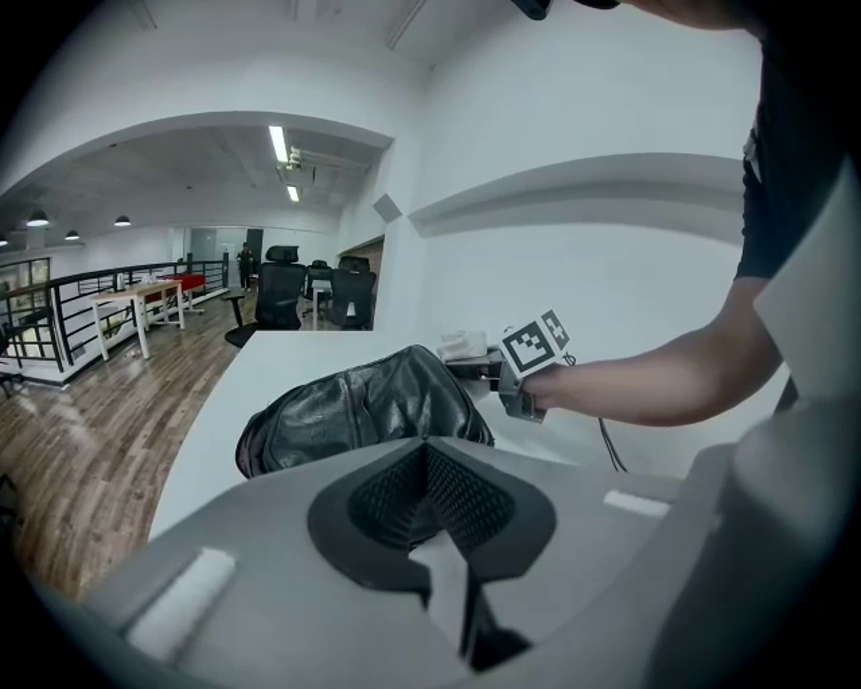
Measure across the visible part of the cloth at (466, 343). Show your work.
Actual span ≈ 8.9 cm
Edge pixels: (437, 348), (488, 341)
Span in the image = √((488 − 437)² + (348 − 341)²) = 51 px
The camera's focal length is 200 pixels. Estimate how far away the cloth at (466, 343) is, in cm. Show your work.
Depth = focal length × actual span ÷ span in the image = 200 × 8.9 ÷ 51 = 34.9 cm
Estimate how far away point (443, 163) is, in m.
0.983
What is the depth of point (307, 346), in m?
0.603
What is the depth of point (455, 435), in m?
0.195
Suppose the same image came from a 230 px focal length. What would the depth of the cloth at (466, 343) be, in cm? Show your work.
Depth = focal length × actual span ÷ span in the image = 230 × 8.9 ÷ 51 = 40.1 cm
